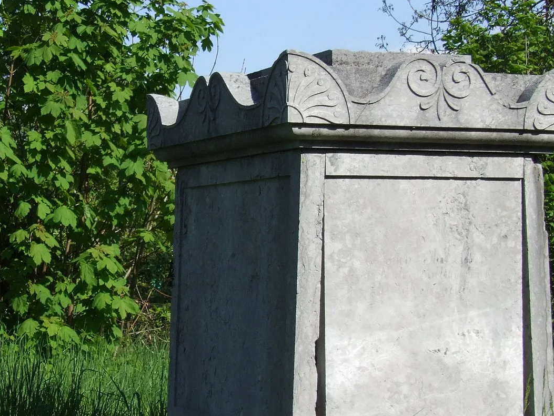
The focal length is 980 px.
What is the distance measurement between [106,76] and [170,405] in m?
3.97

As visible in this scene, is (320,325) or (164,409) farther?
(164,409)

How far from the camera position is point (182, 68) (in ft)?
23.8

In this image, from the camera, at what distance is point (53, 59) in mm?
6836

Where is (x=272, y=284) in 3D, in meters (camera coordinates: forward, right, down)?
(2.92, -0.01, 0.23)

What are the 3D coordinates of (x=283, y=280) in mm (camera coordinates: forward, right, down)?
(2857, 18, 213)

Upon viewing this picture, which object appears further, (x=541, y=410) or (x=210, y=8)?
(x=210, y=8)

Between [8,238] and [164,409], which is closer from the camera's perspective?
[164,409]

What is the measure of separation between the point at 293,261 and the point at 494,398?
2.65 feet

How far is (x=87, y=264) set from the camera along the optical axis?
270 inches

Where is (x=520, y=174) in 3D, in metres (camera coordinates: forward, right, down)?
(3.14, 0.76, -0.10)

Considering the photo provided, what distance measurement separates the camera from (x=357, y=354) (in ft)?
9.38

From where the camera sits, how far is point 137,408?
14.5 ft

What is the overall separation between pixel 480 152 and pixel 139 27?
4452 mm

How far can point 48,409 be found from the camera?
13.9ft

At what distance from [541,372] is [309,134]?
1.09 meters

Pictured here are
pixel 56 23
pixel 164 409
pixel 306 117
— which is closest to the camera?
pixel 306 117

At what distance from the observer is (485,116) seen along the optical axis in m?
2.97

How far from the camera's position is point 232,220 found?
3201 mm

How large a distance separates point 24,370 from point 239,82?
2624 mm

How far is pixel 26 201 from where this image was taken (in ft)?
22.3

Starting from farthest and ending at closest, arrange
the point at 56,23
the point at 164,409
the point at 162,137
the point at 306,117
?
the point at 56,23, the point at 164,409, the point at 162,137, the point at 306,117

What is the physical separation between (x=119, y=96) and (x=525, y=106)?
14.1ft
